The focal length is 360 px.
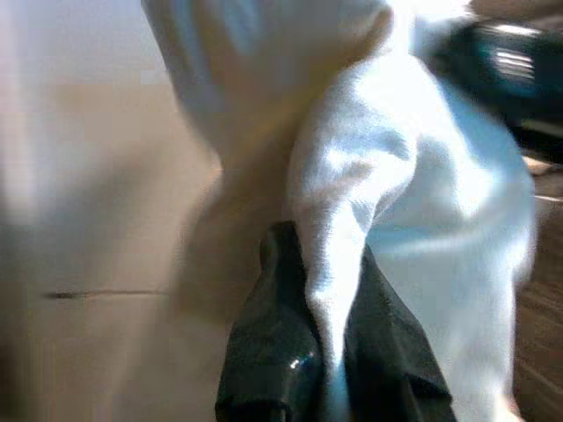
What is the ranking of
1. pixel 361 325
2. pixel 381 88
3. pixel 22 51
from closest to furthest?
1. pixel 361 325
2. pixel 381 88
3. pixel 22 51

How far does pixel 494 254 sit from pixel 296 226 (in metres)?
0.077

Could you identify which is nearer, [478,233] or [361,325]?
[361,325]

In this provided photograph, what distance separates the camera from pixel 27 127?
221 millimetres

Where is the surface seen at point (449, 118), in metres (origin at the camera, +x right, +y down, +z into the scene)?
(0.052, -0.029, 0.113)

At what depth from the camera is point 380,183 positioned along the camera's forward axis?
7.7 cm

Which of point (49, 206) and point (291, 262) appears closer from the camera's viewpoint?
point (291, 262)

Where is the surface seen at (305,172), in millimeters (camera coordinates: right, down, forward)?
(5, -8, 78)

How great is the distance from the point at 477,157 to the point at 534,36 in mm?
42

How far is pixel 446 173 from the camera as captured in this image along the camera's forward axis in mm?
107

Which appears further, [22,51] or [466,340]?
[22,51]

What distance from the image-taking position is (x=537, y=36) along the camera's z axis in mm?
114

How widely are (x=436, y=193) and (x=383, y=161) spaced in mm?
34

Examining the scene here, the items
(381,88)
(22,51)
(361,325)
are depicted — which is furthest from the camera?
(22,51)

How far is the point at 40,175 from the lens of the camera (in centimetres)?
23.3

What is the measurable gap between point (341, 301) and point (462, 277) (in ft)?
0.211

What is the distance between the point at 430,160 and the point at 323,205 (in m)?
0.050

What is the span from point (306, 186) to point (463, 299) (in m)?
0.067

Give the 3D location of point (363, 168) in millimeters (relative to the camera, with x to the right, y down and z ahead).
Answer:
(17, -9, 77)

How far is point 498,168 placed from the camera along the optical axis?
0.400ft

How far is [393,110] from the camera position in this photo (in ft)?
0.294

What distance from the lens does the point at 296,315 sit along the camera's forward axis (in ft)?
0.199

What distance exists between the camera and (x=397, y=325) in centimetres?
6.1
